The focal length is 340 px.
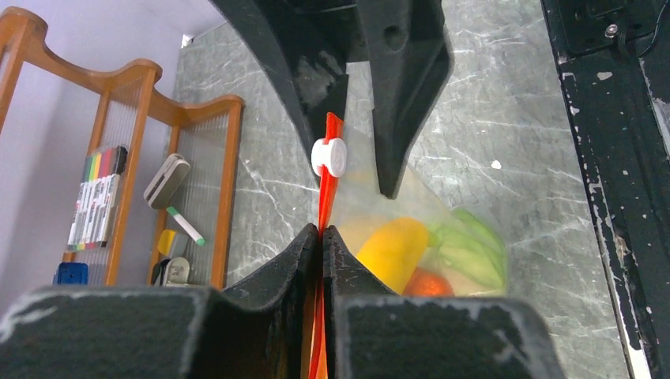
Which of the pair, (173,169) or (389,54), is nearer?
(389,54)

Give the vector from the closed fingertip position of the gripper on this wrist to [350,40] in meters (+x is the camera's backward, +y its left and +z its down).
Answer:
(-0.029, -0.015, -0.097)

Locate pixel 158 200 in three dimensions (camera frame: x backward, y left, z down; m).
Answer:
(-0.614, 0.318, 0.015)

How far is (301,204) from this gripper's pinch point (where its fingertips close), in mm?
346

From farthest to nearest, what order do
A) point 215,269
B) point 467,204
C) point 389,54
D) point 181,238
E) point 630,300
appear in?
point 181,238
point 215,269
point 467,204
point 630,300
point 389,54

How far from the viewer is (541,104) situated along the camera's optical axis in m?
0.358

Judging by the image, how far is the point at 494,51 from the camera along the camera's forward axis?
0.399 meters

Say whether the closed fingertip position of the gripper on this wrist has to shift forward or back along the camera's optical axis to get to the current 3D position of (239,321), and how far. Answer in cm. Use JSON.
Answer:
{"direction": "back", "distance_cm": 10.9}

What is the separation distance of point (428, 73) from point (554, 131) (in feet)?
0.830

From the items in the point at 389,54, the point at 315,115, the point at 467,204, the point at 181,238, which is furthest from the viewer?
the point at 181,238

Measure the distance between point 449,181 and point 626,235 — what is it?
6.43 inches

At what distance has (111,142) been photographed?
52.2cm

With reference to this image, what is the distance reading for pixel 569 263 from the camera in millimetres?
312

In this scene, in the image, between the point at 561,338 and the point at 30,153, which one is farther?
the point at 30,153

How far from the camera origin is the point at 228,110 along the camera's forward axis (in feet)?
2.030

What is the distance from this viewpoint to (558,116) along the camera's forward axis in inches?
13.63

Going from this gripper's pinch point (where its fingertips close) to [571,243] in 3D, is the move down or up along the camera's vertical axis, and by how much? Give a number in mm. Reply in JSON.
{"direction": "down", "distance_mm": 31}

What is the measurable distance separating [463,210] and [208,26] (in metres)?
0.736

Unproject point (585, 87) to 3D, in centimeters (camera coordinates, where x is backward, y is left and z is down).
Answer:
(-33.8, -25.3, -10.5)

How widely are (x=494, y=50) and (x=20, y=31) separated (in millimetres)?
574

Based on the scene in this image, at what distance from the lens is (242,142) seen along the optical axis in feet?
1.953

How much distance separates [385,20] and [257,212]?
444 mm

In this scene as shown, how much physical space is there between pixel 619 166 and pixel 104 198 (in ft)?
1.955

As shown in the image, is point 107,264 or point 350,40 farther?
point 107,264

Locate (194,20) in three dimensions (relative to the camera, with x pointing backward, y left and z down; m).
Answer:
(-0.784, 0.323, -0.398)

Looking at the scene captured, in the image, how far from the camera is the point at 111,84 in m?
0.546

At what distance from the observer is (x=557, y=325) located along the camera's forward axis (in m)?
0.305
